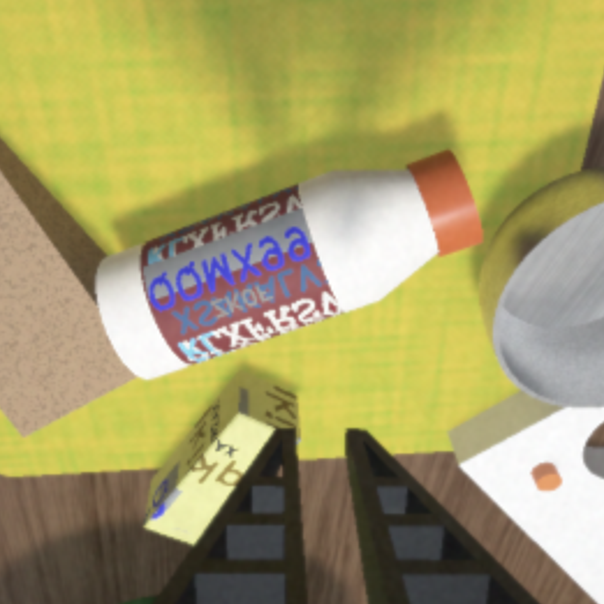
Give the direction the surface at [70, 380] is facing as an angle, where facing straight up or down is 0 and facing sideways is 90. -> 16 degrees.
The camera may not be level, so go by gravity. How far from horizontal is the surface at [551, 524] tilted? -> 0 degrees.
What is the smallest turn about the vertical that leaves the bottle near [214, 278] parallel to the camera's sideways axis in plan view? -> 21 degrees.
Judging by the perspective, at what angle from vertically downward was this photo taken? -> 35 degrees.
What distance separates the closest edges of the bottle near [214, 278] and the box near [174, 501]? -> 0.030 m.
